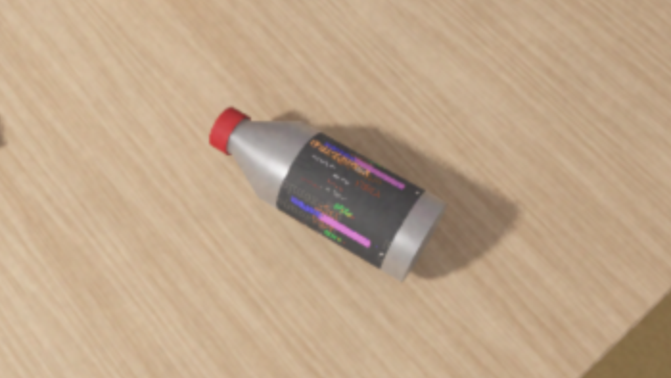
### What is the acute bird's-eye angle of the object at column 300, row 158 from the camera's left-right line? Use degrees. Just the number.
32

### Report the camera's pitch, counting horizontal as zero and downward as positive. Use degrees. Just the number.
66

